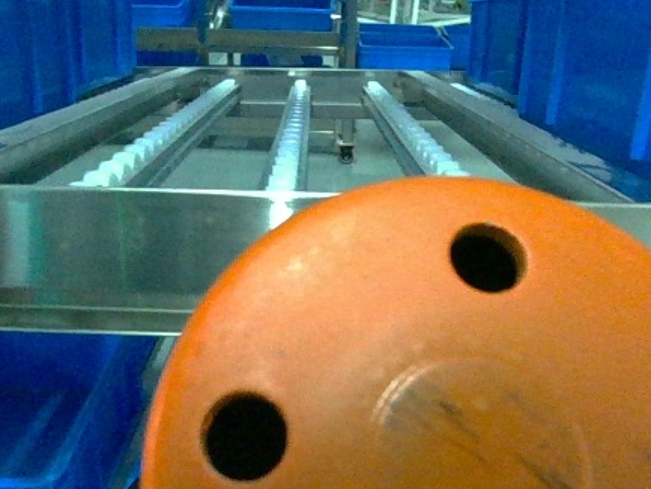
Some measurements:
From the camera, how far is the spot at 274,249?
About 7.5 cm from the camera.
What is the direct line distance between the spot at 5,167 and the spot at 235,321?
~47.1 cm
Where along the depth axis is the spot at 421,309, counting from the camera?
It's roughly 6.8 cm from the lens.
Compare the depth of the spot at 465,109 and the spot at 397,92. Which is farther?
The spot at 397,92 sits farther back.
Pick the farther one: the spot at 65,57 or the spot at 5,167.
Looks like the spot at 65,57.
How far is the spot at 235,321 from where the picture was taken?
That's 7.0 cm.
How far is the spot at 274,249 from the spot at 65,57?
It comes to 83.5 cm.
